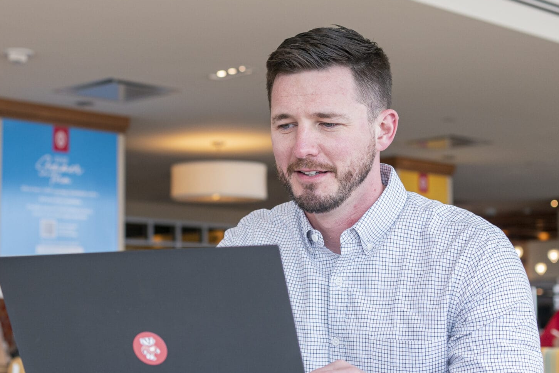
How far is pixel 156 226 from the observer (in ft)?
53.9

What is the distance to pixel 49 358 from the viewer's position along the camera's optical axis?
51.7 inches

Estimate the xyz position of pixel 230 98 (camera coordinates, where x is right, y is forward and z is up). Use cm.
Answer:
(-39, 807, 69)

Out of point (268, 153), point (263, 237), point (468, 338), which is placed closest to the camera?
point (468, 338)

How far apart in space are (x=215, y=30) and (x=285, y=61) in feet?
14.6

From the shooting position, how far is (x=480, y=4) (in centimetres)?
601

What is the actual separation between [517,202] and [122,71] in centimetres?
1056

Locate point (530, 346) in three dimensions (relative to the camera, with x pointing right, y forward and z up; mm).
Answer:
(359, 1528, -230)

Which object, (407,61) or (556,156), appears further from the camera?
(556,156)

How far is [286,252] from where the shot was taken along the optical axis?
179cm

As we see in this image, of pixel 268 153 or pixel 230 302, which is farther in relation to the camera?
pixel 268 153

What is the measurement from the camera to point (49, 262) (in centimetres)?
127

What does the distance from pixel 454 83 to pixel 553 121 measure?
2.04m

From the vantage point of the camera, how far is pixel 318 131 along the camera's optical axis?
1.66m

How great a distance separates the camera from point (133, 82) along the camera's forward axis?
292 inches

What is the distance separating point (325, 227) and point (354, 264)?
0.10 metres

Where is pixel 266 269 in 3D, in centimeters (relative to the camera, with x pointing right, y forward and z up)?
(-2, 115, -9)

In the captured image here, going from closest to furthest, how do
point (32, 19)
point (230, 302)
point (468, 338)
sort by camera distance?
point (230, 302) → point (468, 338) → point (32, 19)

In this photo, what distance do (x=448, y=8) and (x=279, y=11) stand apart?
94cm

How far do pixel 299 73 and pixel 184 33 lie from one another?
4.57 m

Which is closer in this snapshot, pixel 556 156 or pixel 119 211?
pixel 119 211

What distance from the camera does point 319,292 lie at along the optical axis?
1.71m

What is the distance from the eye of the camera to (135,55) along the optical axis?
660 cm
